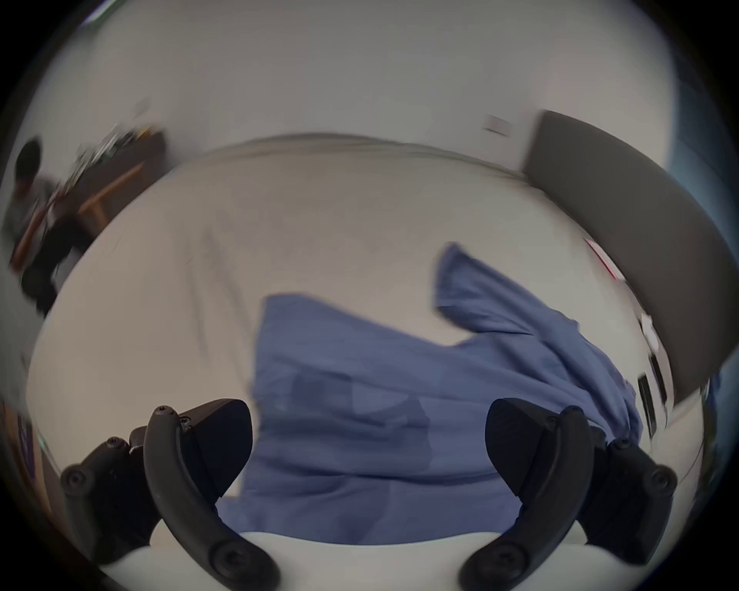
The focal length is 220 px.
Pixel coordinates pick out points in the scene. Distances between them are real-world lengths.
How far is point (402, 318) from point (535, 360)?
0.19 m

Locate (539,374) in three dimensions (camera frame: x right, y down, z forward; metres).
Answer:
(0.219, 0.100, 0.215)

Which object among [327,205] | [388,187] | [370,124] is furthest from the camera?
[370,124]

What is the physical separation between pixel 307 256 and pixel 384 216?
178mm

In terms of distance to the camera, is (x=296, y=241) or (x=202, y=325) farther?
(x=296, y=241)

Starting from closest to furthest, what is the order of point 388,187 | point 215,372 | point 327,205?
1. point 215,372
2. point 327,205
3. point 388,187

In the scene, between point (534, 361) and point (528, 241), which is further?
point (528, 241)

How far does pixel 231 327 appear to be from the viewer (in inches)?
8.79

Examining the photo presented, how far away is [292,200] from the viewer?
41.5 cm

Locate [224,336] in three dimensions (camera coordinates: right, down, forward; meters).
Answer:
(-0.168, 0.046, 0.215)

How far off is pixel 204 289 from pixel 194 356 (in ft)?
0.34

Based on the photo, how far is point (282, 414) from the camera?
0.18 meters

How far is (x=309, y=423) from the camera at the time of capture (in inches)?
6.59

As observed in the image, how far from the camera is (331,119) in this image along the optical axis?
87.5 centimetres

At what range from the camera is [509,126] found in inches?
32.50

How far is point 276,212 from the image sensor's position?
383 mm

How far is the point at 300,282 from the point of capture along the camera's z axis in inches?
10.90

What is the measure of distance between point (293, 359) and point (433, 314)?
6.78 inches

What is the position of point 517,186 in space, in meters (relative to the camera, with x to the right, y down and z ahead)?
(0.641, -0.481, 0.735)

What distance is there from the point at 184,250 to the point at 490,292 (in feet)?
1.72

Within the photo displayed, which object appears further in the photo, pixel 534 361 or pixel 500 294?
pixel 500 294

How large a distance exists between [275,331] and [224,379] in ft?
0.26

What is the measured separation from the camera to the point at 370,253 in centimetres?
32.6
